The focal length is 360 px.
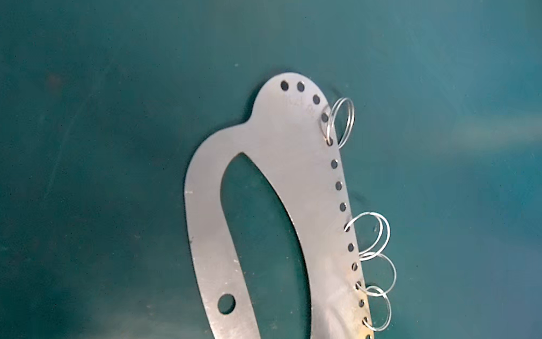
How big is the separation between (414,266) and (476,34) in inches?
6.27

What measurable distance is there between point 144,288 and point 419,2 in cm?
21.0

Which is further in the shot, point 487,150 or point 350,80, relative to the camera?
point 487,150

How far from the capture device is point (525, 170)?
31.6 cm

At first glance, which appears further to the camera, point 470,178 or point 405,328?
point 470,178

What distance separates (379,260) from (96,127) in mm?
154

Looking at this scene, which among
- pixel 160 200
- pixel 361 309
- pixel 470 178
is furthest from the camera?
pixel 470 178

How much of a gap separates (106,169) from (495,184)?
0.929 feet

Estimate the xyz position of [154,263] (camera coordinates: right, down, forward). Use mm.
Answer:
(-42, 32, 126)

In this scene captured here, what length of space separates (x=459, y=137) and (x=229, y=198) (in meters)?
0.182

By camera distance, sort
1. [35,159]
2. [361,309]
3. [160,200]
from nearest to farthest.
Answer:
[35,159] → [160,200] → [361,309]

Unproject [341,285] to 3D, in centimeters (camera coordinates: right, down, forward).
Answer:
(3.6, 5.6, 17.6)

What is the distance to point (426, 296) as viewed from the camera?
8.83 inches

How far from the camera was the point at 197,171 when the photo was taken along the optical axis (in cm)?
13.6

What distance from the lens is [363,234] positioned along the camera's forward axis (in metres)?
0.191

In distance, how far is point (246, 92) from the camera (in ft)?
0.501

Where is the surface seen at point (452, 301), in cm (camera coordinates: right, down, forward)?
(12.9, 8.8, 24.3)

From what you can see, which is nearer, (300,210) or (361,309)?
(300,210)

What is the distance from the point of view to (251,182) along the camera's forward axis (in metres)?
0.151

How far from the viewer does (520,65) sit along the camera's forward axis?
308 mm

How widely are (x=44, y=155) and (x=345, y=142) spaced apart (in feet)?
0.425

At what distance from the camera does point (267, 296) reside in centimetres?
15.3

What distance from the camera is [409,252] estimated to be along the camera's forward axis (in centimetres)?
21.4
